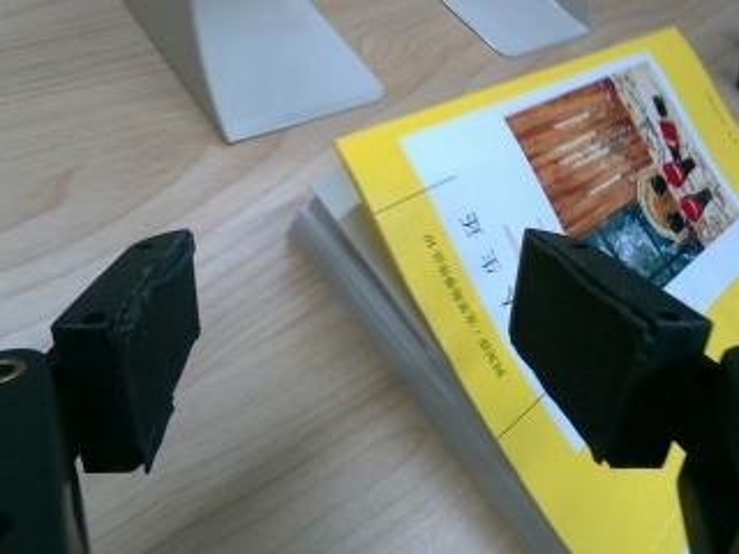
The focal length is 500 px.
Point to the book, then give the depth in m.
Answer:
[573, 218], 0.184 m

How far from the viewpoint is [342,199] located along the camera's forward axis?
154 mm

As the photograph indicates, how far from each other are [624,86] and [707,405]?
0.190m

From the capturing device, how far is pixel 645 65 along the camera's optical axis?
23.5 centimetres

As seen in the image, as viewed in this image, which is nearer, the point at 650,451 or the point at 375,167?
the point at 650,451

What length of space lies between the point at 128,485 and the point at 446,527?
0.087 metres

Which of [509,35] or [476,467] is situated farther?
[509,35]

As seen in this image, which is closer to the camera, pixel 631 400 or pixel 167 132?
pixel 631 400

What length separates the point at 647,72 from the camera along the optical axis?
23.5cm

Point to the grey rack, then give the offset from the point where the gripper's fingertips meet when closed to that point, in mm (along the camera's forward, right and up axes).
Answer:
[255, 58], offset (105, -44, 90)

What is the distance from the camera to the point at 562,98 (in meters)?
0.200

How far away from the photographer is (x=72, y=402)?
0.069m

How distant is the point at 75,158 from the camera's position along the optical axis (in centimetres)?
16.1

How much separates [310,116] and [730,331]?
0.596 ft

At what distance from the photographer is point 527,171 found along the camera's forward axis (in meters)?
0.179

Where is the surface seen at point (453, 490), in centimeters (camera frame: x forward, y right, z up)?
(14.9, 2.4, -6.2)

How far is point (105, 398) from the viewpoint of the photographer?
2.74 inches

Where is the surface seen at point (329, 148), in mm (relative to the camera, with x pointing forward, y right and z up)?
(202, -17, 52)

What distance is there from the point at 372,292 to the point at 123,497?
0.087m
